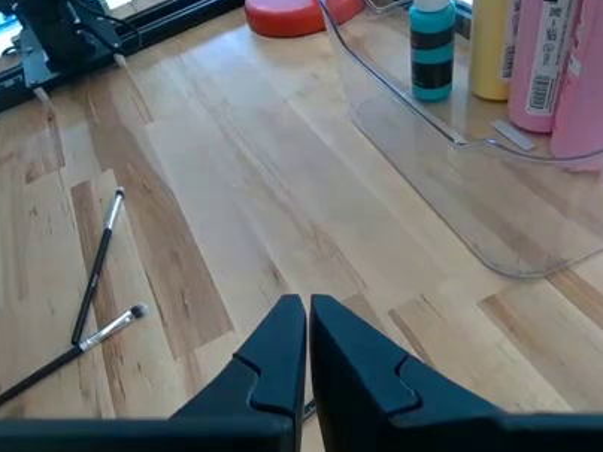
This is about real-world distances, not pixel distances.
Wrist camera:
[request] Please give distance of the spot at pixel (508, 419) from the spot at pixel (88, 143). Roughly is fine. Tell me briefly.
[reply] 52 centimetres
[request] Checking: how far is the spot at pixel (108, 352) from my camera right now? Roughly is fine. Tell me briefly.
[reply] Depth: 31 centimetres.
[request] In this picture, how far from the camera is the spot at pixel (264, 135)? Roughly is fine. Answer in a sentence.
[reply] It's about 44 centimetres away.
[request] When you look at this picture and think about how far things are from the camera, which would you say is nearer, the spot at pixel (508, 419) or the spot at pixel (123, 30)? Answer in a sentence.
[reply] I'd say the spot at pixel (508, 419).
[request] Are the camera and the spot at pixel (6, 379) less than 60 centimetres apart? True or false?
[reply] True.
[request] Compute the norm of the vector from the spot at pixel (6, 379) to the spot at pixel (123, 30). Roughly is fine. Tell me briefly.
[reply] roughly 47 centimetres
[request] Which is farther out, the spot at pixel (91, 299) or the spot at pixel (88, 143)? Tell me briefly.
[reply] Probably the spot at pixel (88, 143).
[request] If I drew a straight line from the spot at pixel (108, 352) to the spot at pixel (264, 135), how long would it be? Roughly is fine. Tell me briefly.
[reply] Straight line: 23 centimetres.
